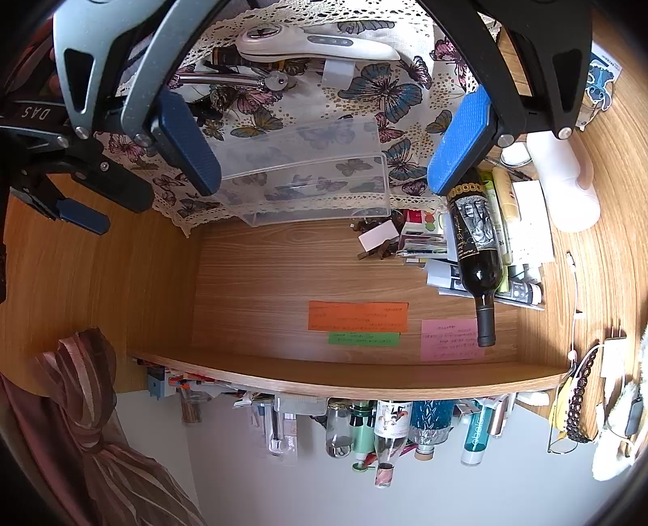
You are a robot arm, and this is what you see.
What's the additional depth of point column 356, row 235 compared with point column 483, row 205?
239mm

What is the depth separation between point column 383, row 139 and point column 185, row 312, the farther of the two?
241mm

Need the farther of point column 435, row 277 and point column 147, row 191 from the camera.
point column 435, row 277

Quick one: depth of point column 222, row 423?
505mm

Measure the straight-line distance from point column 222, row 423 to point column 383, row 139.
708mm

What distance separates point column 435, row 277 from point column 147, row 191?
385mm

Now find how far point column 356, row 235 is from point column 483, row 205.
291mm

